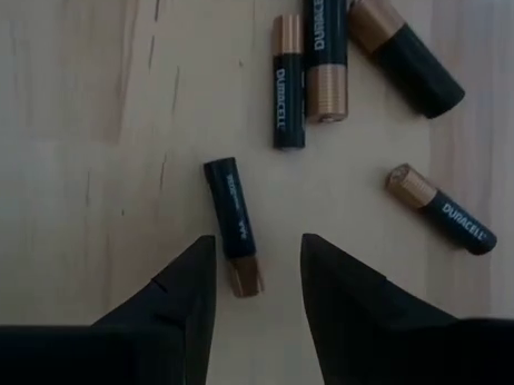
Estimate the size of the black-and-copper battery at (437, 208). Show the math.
Real span ≈ 4.4 cm
Endpoints: (391, 171), (489, 249)
Apparent span = sqrt((489 - 391)^2 + (249 - 171)^2) = 125 px
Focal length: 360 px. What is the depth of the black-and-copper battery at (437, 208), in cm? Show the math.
Distance = focal length * real span / apparent span = 360 * 4.4 / 125 = 12.7 cm
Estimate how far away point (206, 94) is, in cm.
11.6
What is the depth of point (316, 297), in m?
0.086
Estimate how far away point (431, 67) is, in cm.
11.8
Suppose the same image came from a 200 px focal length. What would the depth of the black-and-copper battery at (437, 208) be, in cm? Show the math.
Distance = focal length * real span / apparent span = 200 * 4.4 / 125 = 7.0 cm
